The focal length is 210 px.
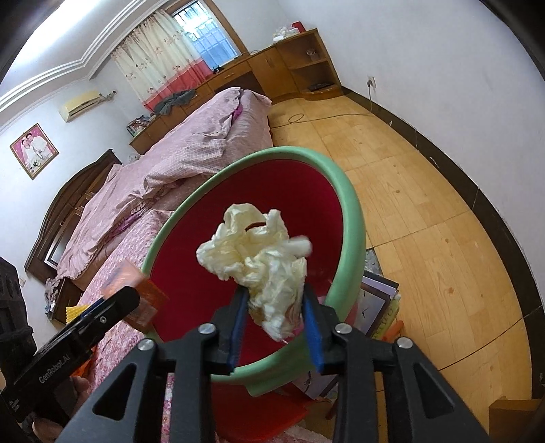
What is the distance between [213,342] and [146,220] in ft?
1.321

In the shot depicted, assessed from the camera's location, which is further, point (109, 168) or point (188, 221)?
point (109, 168)

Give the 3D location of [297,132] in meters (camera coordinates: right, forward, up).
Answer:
(0.202, 1.582, 0.875)

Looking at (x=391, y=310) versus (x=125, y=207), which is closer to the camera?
(x=391, y=310)

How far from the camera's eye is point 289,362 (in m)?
0.111

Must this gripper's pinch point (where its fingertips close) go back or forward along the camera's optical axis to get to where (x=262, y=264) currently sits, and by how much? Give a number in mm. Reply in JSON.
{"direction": "back", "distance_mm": 18}

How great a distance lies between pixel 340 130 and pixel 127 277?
1557mm

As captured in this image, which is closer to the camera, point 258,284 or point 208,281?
point 258,284

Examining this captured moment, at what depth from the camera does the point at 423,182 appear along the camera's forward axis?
2.487 feet

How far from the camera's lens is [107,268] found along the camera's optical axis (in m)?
0.366

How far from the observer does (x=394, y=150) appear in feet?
3.155

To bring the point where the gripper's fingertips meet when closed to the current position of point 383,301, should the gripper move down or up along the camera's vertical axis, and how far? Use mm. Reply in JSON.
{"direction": "down", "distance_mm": 72}

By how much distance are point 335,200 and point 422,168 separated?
0.978 metres

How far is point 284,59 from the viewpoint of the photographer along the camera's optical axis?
174.3 cm

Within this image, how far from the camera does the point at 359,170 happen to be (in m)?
0.999

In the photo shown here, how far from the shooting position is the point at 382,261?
0.672m

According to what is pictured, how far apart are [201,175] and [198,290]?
0.493 meters

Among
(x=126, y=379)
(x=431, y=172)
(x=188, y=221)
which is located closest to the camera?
(x=126, y=379)

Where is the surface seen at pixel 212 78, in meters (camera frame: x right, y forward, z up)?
(-0.836, 2.157, 2.168)

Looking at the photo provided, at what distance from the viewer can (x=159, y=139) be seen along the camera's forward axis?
8.902 ft

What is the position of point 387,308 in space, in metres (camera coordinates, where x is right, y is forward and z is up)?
(0.192, 0.302, -0.120)

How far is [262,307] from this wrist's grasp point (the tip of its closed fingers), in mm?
24

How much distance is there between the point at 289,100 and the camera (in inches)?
91.07

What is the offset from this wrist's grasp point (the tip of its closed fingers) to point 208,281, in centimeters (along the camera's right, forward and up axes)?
(-9.4, 15.9, -2.7)

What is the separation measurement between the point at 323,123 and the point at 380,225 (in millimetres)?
1154

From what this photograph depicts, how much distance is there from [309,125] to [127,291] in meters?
1.801

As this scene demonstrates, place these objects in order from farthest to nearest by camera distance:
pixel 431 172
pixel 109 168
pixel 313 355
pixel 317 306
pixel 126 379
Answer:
pixel 109 168, pixel 431 172, pixel 317 306, pixel 313 355, pixel 126 379
